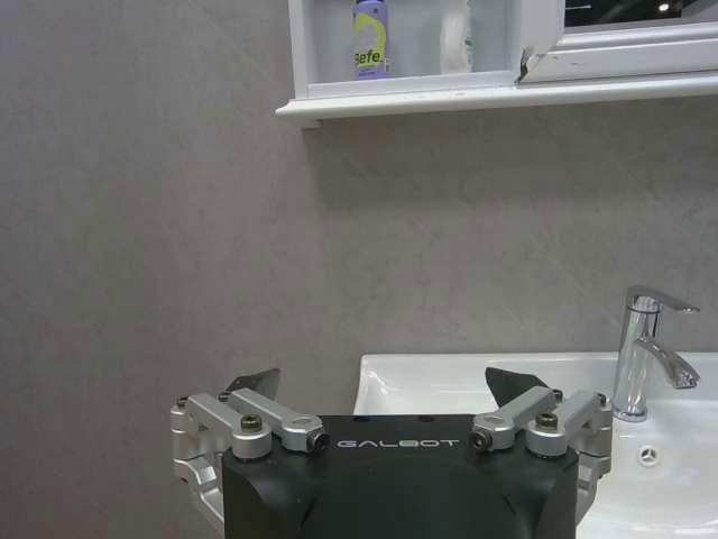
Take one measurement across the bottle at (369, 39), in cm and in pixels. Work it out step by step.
True size ≈ 4.1 cm
Opposite edges: (355, 40), (387, 39)
Size in the image = √((387 - 355)² + (40 - 39)²) = 32 px
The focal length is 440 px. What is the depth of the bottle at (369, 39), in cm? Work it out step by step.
Distance = focal length × true size / size in the image = 440 × 4.1 / 32 = 56.4 cm
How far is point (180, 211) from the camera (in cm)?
71.9
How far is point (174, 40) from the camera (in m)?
0.660
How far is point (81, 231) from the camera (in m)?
0.745
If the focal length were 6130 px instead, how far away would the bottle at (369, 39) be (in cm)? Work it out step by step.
Distance = focal length × true size / size in the image = 6130 × 4.1 / 32 = 785.4 cm
